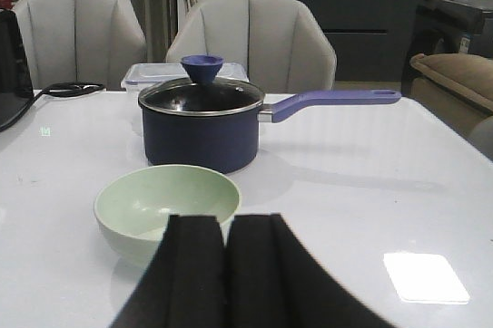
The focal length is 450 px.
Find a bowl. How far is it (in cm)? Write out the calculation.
Pixel: (133, 207)
Edges: (102, 233), (232, 182)
Apparent span = √((232 - 102)² + (233 - 182)²) = 140 px
Physical span ≈ 13.7 cm
Depth = focal length · physical span / apparent span = 450 · 13.7 / 140 = 44.0 cm
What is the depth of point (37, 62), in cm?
156.1
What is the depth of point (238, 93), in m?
0.626
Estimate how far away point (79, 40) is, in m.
1.577
